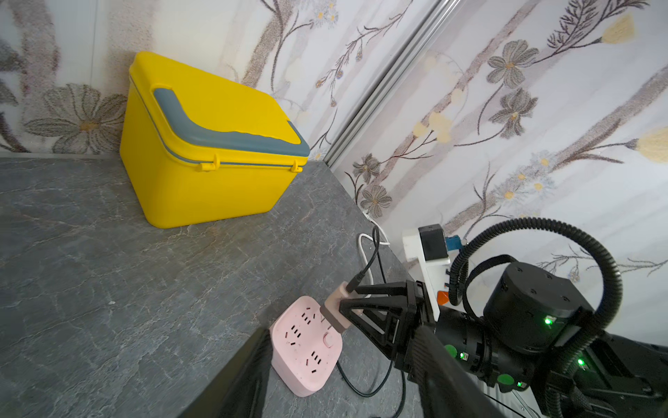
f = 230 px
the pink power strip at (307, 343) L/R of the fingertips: left
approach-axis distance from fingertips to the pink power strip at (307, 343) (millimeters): 145
